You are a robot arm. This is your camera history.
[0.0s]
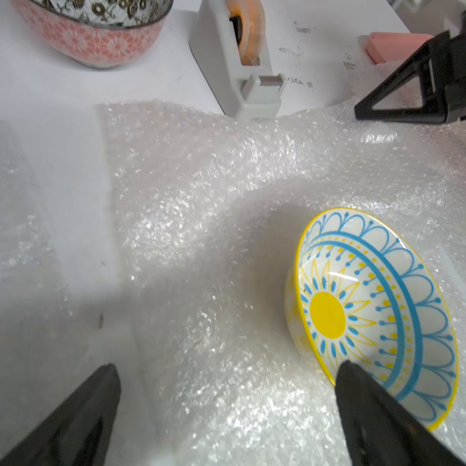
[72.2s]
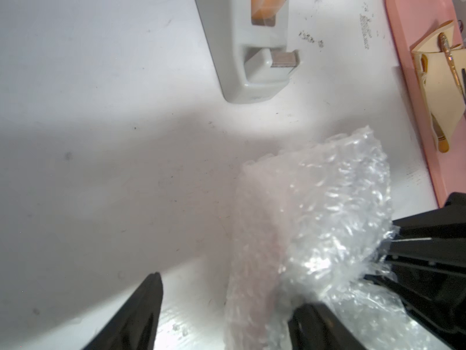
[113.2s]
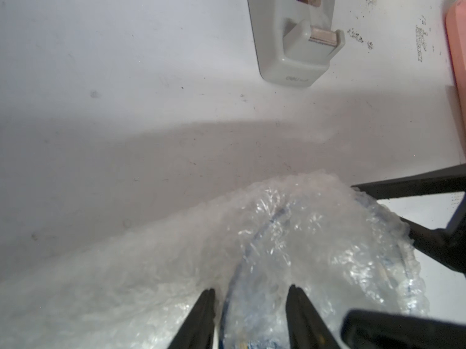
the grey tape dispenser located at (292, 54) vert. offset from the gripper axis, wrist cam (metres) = up 0.096
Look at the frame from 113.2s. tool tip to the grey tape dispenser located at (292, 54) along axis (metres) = 0.095
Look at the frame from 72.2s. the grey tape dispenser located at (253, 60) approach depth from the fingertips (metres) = 0.082
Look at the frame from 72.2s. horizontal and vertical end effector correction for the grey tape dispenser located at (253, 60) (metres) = right 0.020, up 0.091
